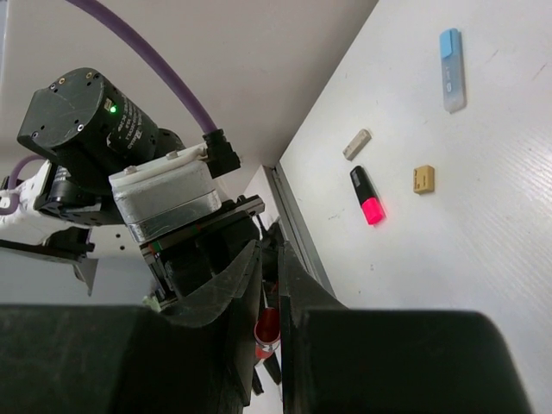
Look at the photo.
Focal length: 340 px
(1) How far is the surface at (50, 98) from the surface at (308, 220)? No need to be exact. Don't use digits.
Solution: Four hundred eighty-three millimetres
(2) How far is the surface at (22, 64) from the surface at (482, 222)? No need to be exact. Don't use digits.
Solution: Seven hundred sixty-two millimetres
(3) How far is the surface at (508, 44) from the surface at (427, 65)? No need to be exact. Don't use digits.
Solution: One hundred eleven millimetres
(4) More than 900 millimetres between the camera and the surface at (508, 44)? Write 1 for yes and 0 for no.
Solution: 0
(5) what depth is the surface at (427, 65) at
No need to be exact. Don't use digits.
Solution: Four hundred seventy-nine millimetres
(6) What's the distance to the surface at (482, 222) from the camera position? No need to be exact. Don't use digits.
Solution: Three hundred fifty-nine millimetres
